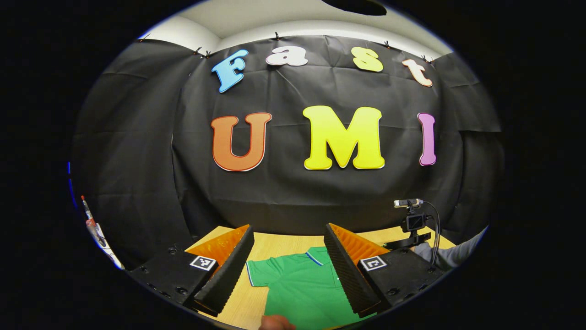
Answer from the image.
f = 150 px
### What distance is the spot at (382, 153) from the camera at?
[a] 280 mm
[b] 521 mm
b

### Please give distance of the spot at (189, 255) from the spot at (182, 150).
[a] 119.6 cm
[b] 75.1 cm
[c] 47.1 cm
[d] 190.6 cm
b

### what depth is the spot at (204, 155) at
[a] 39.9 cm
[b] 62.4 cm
b

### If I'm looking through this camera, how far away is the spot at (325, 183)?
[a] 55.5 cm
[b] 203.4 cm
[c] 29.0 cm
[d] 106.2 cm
a

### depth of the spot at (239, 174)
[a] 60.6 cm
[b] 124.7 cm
a

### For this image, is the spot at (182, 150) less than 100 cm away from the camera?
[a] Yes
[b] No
a

